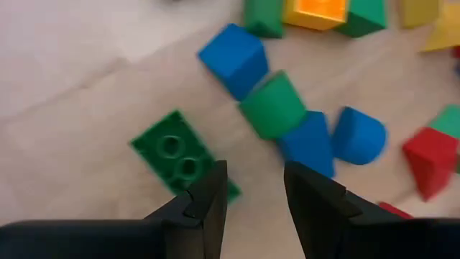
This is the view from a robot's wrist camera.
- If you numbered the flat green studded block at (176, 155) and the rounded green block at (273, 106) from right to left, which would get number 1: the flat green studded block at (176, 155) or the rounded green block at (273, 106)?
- The rounded green block
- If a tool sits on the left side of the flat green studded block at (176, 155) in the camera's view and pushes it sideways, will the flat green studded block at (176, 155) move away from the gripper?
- No
